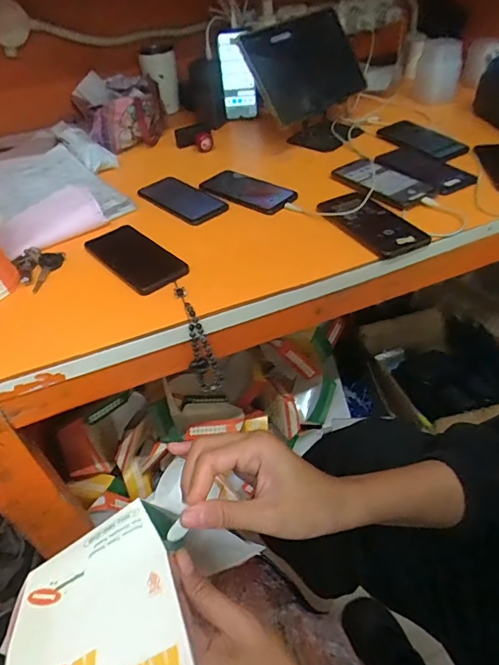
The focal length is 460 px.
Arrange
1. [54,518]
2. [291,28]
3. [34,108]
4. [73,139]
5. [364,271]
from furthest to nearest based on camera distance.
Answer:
[34,108] → [73,139] → [291,28] → [54,518] → [364,271]

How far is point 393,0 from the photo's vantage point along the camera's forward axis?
3.511 feet

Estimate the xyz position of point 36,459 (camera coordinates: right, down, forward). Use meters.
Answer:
(-0.272, 0.163, 0.584)

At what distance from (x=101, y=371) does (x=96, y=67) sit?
0.839m

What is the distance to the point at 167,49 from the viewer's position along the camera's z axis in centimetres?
102.5

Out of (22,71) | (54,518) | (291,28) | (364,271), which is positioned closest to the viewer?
(364,271)

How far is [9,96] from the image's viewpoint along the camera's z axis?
1109 millimetres

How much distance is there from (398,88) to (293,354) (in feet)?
2.045

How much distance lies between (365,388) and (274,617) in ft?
1.777

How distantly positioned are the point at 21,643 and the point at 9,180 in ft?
2.531

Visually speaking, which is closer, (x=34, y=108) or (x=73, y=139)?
(x=73, y=139)

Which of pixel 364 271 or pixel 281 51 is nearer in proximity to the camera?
pixel 364 271

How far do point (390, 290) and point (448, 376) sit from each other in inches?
19.66

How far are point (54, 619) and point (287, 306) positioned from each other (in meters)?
0.408

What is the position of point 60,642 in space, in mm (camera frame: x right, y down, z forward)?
(-105, 172, 253)

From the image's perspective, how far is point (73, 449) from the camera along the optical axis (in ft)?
2.859

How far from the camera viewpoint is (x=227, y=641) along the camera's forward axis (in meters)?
0.268

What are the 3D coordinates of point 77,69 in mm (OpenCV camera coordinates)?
(-395, -603, 1049)

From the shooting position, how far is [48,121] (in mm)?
1196

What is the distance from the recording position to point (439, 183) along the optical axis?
2.310ft

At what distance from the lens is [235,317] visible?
0.563m

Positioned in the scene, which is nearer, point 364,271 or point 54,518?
point 364,271

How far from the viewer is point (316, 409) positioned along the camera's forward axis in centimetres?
94.8
